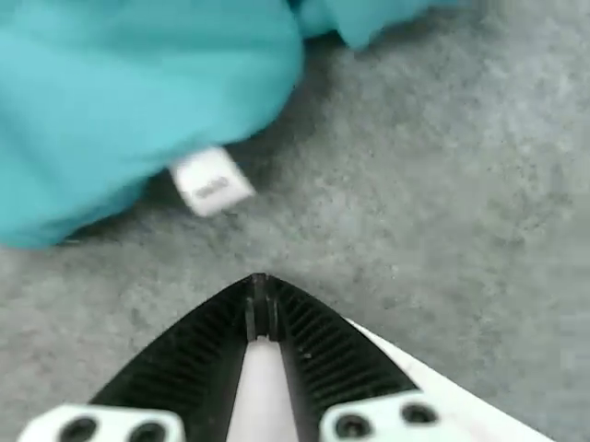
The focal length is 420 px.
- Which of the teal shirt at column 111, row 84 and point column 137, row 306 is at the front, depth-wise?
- the teal shirt at column 111, row 84
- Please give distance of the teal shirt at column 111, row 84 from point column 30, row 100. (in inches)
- 0.6 inches
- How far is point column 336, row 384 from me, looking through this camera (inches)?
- 3.4 inches
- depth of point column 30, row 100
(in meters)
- 0.083 meters
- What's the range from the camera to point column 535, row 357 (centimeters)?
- 13.2 centimeters
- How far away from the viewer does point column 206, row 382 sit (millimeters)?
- 87 millimeters
